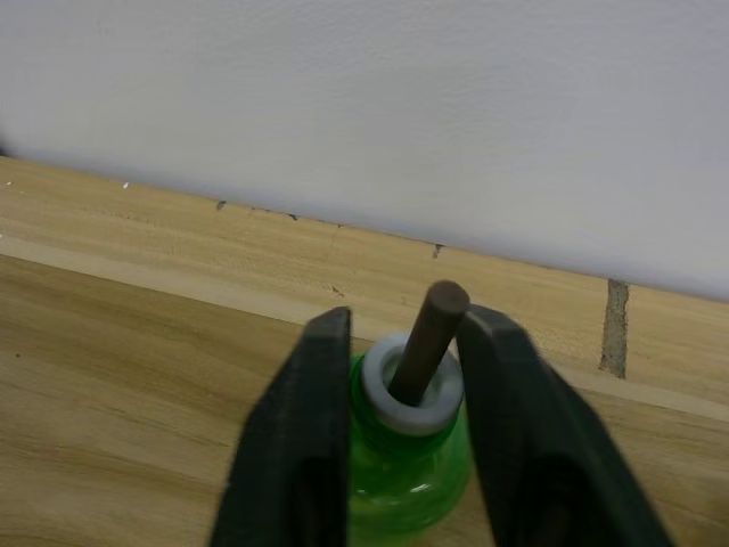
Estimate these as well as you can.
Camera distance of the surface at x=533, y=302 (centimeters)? 17.7 centimeters
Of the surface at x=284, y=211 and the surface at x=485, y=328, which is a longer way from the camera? The surface at x=284, y=211
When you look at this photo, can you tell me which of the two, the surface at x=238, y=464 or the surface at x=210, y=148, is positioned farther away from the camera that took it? The surface at x=210, y=148
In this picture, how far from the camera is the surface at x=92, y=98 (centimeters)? 19.8 centimeters
